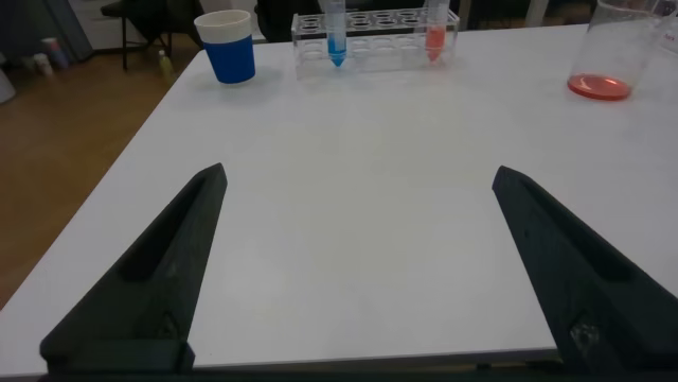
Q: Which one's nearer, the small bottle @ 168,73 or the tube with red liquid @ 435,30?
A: The tube with red liquid.
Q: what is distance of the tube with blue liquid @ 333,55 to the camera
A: 50 cm.
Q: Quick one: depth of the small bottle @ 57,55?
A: 252 cm.
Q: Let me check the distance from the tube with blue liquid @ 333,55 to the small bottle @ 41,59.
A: 302 cm.
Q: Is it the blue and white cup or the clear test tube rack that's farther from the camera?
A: The clear test tube rack.
